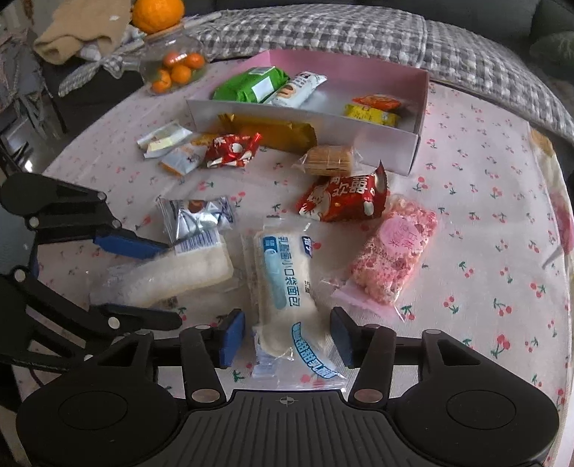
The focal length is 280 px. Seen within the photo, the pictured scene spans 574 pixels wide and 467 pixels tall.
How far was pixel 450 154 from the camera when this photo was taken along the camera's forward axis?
0.822 feet

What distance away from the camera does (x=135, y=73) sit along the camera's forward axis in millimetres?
589

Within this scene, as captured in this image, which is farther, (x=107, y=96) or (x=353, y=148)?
(x=107, y=96)

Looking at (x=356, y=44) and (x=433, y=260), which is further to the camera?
(x=356, y=44)

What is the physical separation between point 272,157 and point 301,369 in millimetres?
192

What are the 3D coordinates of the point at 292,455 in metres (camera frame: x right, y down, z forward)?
(0.001, 0.037, 0.035)

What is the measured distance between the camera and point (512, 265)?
16.6 centimetres

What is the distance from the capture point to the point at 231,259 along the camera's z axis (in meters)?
0.194

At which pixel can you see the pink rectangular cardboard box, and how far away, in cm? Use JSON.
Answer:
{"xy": [423, 102], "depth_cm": 24.8}

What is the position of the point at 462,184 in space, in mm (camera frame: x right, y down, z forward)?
(166, -49, 223)

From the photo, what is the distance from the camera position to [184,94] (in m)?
0.419

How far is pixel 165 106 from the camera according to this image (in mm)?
401

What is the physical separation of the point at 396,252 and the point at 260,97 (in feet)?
0.814

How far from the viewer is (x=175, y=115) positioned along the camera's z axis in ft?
1.208

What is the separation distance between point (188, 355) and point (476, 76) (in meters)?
0.496

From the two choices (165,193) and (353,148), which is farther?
(165,193)

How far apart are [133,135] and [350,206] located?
346 mm

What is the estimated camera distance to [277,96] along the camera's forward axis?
0.932ft

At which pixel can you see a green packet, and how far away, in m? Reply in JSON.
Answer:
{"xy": [252, 86], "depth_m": 0.290}
